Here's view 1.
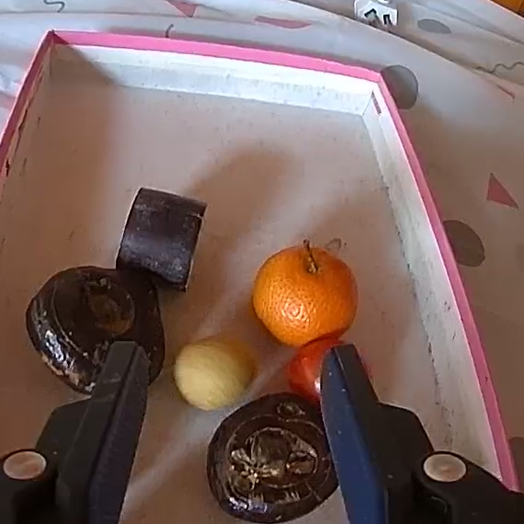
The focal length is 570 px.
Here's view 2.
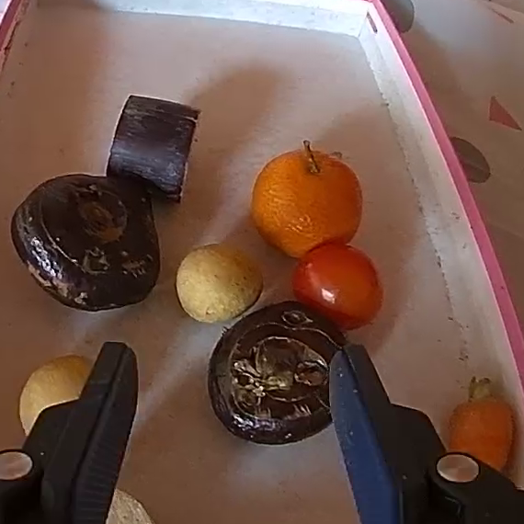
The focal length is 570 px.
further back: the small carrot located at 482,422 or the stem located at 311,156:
The stem
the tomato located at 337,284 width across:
3.0 centimetres
